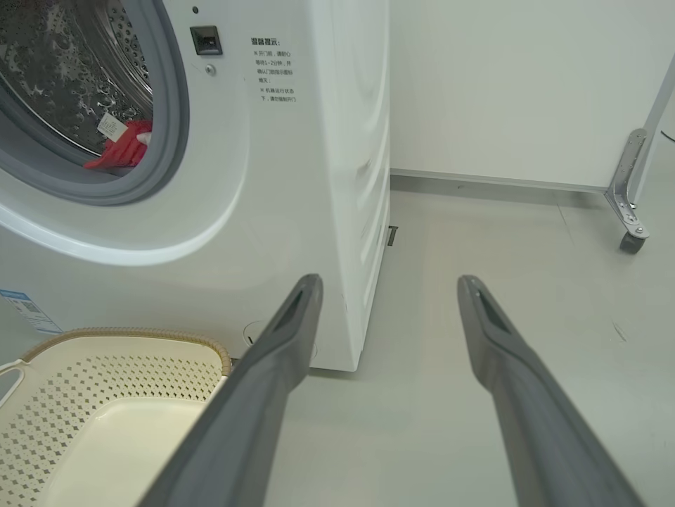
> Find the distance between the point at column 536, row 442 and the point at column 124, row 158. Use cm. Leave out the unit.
50.6
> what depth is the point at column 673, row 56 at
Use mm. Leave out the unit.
578
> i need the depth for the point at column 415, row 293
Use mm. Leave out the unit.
655
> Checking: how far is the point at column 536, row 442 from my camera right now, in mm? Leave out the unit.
56
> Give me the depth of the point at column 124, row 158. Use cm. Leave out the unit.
44.1
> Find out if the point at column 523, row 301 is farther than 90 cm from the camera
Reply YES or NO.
NO
